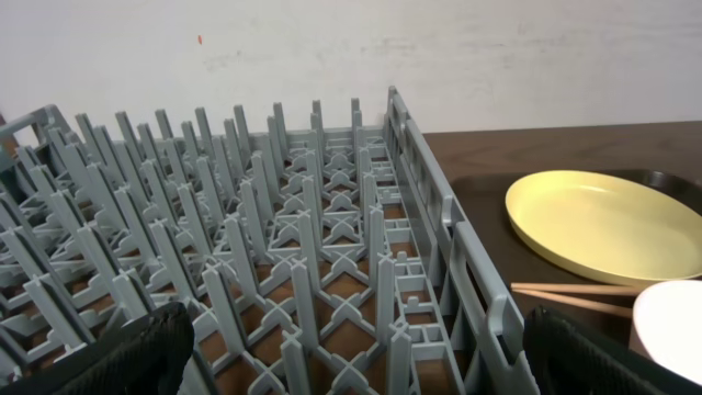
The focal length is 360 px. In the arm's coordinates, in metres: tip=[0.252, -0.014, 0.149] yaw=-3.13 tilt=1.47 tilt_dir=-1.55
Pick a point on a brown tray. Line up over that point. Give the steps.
Brown tray: pixel (522, 267)
Where the gripper would land: below the picture
Gap right in the picture ≈ 0.152 m
Gap up in the picture ≈ 0.183 m
Picture right, in the arm's axes = (cos(yaw), sin(yaw)) = (cos(-3.13), sin(-3.13)) = (-1.000, -0.012)
Picture up, in the arm's axes = (-sin(yaw), cos(yaw)) = (0.012, -1.000)
Move = gap right * picture right + gap up * picture up = 0.152 * (-1.000, -0.012) + 0.183 * (0.012, -1.000) = (-0.150, -0.185) m
Target = tip + move = (0.252, -0.014) + (-0.150, -0.185) = (0.102, -0.199) m
Distance to move = sqrt((-0.150)^2 + (-0.185)^2) = 0.238 m
Lined up to begin with (within 0.02 m)? 0.238 >= 0.02, so no
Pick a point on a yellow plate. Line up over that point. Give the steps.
Yellow plate: pixel (600, 224)
Where the gripper would land: below the picture
Gap right in the picture ≈ 0.258 m
Gap up in the picture ≈ 0.243 m
Picture right, in the arm's axes = (cos(yaw), sin(yaw)) = (cos(-3.13), sin(-3.13)) = (-1.000, -0.012)
Picture up, in the arm's axes = (-sin(yaw), cos(yaw)) = (0.012, -1.000)
Move = gap right * picture right + gap up * picture up = 0.258 * (-1.000, -0.012) + 0.243 * (0.012, -1.000) = (-0.255, -0.246) m
Target = tip + move = (0.252, -0.014) + (-0.255, -0.246) = (-0.003, -0.260) m
Distance to move = sqrt((-0.255)^2 + (-0.246)^2) = 0.354 m
Lined up to begin with (within 0.02 m)? 0.354 >= 0.02, so no
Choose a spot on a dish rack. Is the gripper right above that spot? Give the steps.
Dish rack: pixel (193, 219)
Where the gripper would land: below the picture
Gap right in the picture ≈ -0.150 m
Gap up in the picture ≈ 0.202 m
Picture right, in the arm's axes = (cos(yaw), sin(yaw)) = (cos(-3.13), sin(-3.13)) = (-1.000, -0.012)
Picture up, in the arm's axes = (-sin(yaw), cos(yaw)) = (0.012, -1.000)
Move = gap right * picture right + gap up * picture up = -0.150 * (-1.000, -0.012) + 0.202 * (0.012, -1.000) = (0.152, -0.200) m
Target = tip + move = (0.252, -0.014) + (0.152, -0.200) = (0.404, -0.214) m
Distance to move = sqrt(0.152^2 + (-0.200)^2) = 0.251 m
Lined up (within 0.02 m)? 0.251 >= 0.02, so no
